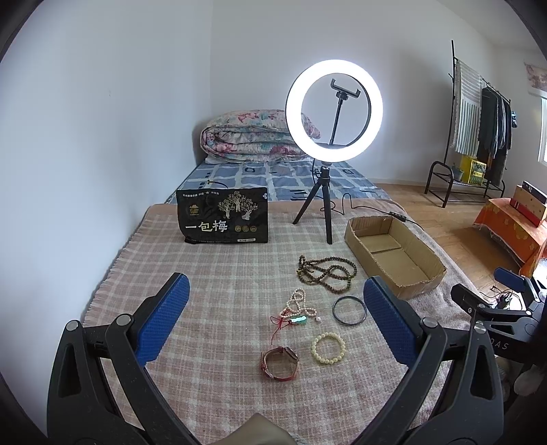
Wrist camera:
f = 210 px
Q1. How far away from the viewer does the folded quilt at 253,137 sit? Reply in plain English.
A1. The folded quilt at 253,137 is at a depth of 123.5 cm.

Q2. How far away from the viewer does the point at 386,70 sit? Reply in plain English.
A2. The point at 386,70 is at a depth of 139.7 cm.

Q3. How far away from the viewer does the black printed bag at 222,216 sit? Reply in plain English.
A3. The black printed bag at 222,216 is at a depth of 52.6 cm.

